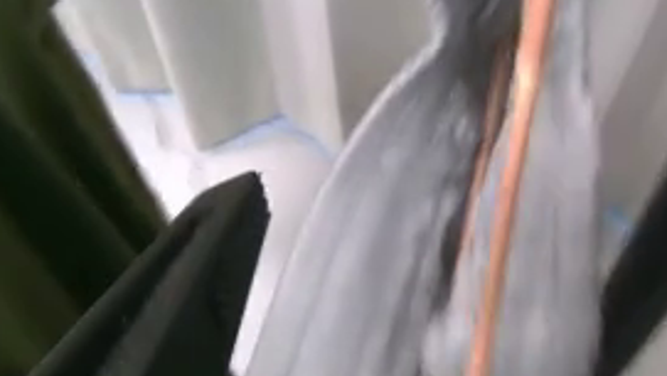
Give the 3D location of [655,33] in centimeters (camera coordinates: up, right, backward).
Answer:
(18.1, 36.9, -87.3)

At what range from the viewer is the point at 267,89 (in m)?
1.323

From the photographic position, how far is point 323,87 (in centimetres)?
122.9

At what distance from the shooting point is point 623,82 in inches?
36.95

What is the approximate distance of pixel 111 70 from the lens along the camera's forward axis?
1415 millimetres

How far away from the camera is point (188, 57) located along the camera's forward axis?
4.069 ft

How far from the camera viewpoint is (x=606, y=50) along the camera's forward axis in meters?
0.920

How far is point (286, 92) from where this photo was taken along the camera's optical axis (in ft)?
4.331

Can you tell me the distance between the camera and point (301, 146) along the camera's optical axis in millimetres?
1409

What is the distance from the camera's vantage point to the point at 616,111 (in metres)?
0.991
